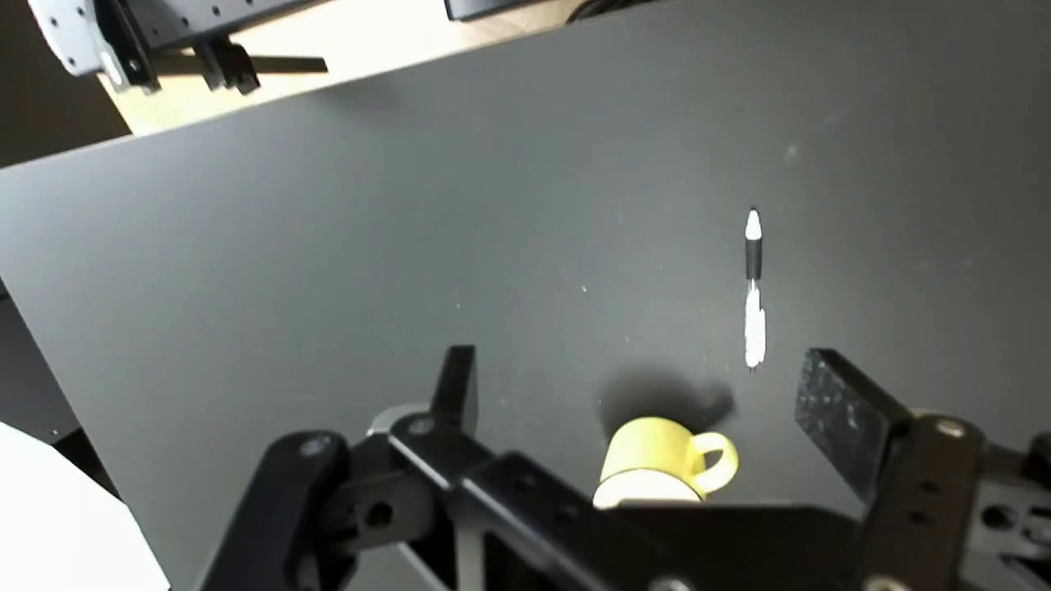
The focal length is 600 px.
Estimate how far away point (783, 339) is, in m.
0.489
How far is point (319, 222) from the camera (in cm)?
56.5
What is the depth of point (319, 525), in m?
0.095
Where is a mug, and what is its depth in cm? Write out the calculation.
Location: (653, 443)
Opposite edges: (603, 464), (737, 455)
Size in pixels = √((737 - 603)² + (464 - 455)²) = 134 px
Real size ≈ 11.2 cm
Distance = focal length × real size / size in pixels = 600 × 11.2 / 134 = 50.1 cm
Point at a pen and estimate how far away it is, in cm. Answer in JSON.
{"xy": [754, 263], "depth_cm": 46.9}
